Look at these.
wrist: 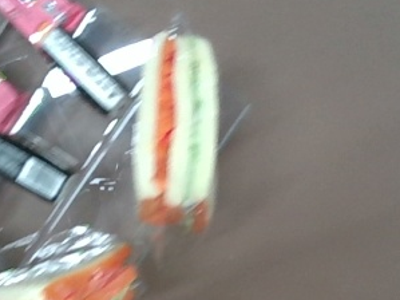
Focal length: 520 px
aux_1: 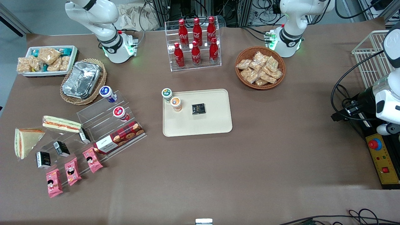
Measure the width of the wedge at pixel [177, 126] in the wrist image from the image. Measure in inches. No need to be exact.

2

